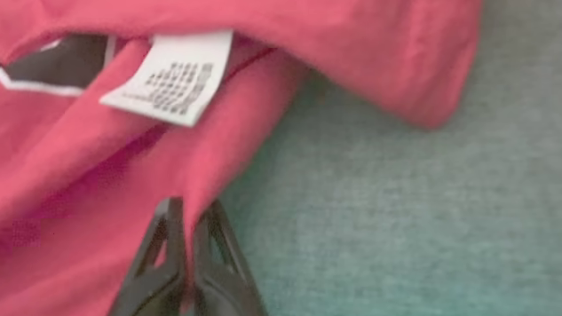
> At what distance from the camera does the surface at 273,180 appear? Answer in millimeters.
119 millimeters
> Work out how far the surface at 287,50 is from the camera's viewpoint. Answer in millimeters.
111 millimeters
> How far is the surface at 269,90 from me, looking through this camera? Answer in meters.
0.116 meters
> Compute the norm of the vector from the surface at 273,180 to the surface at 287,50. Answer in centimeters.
3.3 centimeters
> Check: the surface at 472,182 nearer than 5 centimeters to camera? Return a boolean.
false
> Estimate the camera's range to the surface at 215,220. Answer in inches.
3.7 inches
